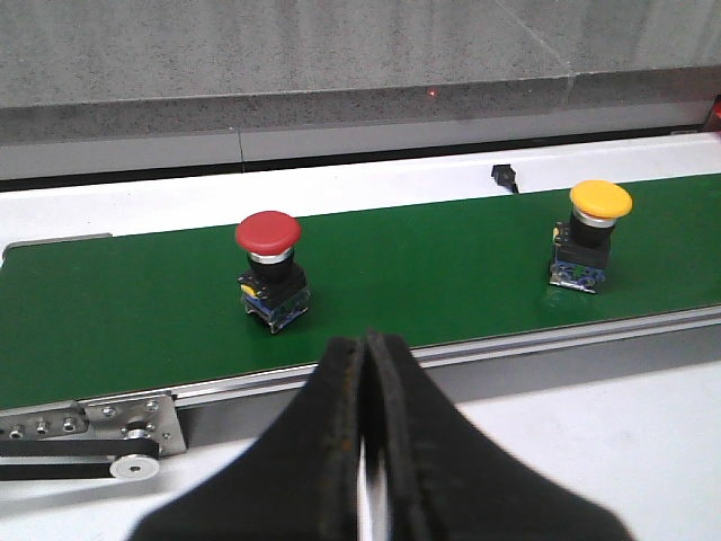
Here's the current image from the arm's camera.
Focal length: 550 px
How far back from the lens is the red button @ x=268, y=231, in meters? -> 0.331m.
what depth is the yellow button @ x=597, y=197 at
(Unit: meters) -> 0.373m.
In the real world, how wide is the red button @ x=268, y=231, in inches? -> 1.5in.
